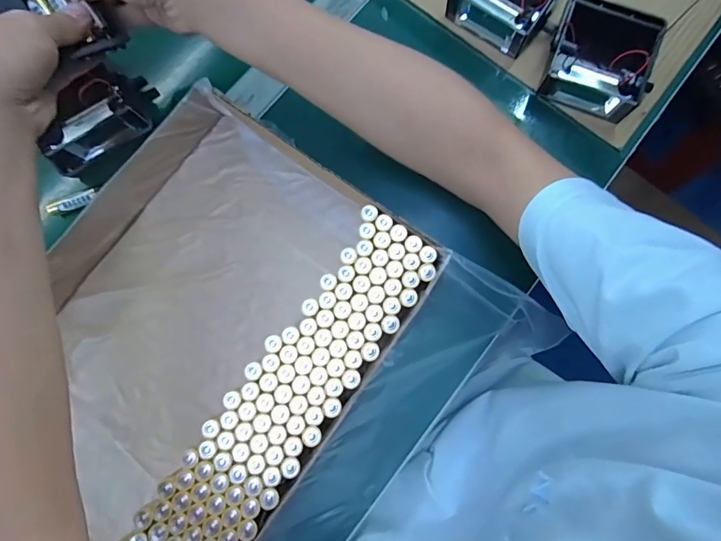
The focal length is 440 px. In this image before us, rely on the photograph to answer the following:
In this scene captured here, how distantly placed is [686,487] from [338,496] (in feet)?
0.81

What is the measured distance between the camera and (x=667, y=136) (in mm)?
925

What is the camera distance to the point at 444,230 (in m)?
0.41

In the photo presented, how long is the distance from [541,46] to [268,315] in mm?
363

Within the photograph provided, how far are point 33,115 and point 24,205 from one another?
6.5 cm

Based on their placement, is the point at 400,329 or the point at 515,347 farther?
the point at 515,347

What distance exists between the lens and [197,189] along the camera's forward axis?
40.7 centimetres

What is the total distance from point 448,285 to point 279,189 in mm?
178

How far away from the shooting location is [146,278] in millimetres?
403

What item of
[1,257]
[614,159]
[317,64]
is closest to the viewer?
[1,257]

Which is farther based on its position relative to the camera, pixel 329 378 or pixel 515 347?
pixel 515 347

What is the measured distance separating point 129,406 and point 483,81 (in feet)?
1.43

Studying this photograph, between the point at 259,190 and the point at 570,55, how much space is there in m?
0.31

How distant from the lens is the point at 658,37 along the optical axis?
35.6 cm

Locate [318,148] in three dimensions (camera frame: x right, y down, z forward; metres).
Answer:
(-0.040, -0.121, 0.430)

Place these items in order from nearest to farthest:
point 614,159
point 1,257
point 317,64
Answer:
point 1,257 → point 317,64 → point 614,159

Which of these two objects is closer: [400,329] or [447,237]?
[400,329]

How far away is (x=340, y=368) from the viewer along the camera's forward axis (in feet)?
1.11

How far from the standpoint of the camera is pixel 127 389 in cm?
39.7

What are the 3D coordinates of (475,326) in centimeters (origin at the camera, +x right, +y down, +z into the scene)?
(10.0, 4.7, 37.3)

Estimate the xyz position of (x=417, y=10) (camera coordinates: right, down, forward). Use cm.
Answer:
(5.7, -26.0, 41.5)

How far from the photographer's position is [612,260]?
23.7cm

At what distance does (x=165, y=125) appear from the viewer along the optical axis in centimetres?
36.9
